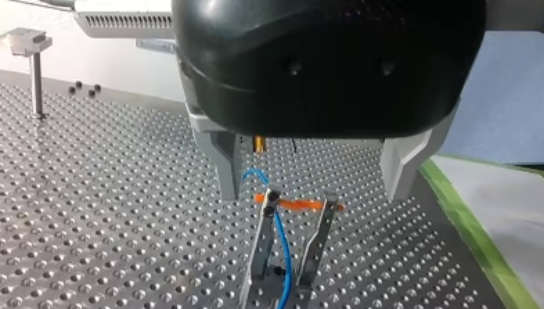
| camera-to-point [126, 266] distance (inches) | 13.8 |
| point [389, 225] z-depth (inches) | 19.4 |
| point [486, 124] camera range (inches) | 32.7 |
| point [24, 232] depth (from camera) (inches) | 14.4 |
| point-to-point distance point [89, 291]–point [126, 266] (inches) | 1.4 |
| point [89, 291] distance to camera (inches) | 12.6 |
